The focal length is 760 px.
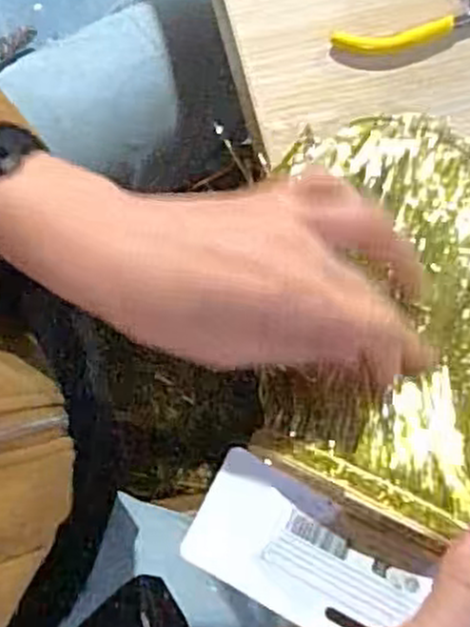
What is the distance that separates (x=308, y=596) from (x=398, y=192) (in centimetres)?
19.0

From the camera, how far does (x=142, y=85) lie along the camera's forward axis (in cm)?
59.1

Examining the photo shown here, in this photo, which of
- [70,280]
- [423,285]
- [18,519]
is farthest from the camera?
[423,285]

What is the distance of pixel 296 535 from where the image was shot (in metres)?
0.35

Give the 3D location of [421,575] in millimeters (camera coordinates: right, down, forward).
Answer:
(77, 109, 337)

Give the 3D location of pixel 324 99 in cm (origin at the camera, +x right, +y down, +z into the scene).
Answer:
(4.6, -11.3, 40.5)

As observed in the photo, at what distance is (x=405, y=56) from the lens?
41.5cm

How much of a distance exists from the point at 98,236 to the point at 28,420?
0.263 ft

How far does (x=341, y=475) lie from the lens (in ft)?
1.11

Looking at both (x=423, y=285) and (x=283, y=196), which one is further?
(x=423, y=285)

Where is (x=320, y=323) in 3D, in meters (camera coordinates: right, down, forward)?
(0.033, 0.004, 0.314)

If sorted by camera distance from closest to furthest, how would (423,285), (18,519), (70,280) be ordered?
(18,519) → (70,280) → (423,285)

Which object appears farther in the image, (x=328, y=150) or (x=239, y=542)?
(x=328, y=150)

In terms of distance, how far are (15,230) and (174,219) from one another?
6.8cm

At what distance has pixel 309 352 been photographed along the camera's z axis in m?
0.33

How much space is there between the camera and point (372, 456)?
1.127ft

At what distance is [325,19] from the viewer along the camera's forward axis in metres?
0.41

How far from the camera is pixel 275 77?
40.5cm

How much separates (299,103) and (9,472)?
0.786 ft

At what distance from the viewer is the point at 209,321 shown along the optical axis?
317mm

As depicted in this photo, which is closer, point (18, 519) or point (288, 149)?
point (18, 519)

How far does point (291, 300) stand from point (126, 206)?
0.08 m
